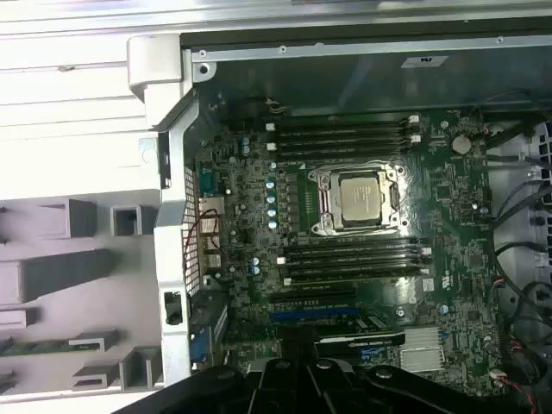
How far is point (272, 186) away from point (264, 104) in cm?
8.1

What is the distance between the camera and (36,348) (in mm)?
352

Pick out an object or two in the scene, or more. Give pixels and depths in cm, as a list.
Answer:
- motherboard (448, 216): 36.3 cm

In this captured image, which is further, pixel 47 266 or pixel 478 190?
pixel 478 190

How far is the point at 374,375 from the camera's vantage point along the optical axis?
0.339ft

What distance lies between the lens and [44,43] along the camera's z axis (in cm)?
37.7

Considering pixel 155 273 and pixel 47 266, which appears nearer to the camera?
pixel 47 266

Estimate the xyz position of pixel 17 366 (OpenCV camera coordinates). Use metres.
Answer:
(-0.270, 0.162, 0.355)

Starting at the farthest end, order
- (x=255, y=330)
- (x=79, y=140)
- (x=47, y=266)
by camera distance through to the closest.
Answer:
(x=79, y=140) > (x=255, y=330) > (x=47, y=266)

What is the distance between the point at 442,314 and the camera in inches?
14.13

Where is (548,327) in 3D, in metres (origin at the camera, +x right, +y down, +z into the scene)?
(0.285, 0.120, 0.352)

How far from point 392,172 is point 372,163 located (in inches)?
0.90

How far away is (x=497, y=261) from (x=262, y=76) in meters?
0.308

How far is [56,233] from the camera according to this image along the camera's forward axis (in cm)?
36.0

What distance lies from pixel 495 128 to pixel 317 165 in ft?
0.673

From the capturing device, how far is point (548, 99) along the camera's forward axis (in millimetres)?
345

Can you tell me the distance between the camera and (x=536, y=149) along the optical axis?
36.9cm

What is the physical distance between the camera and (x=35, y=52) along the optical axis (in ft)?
1.236
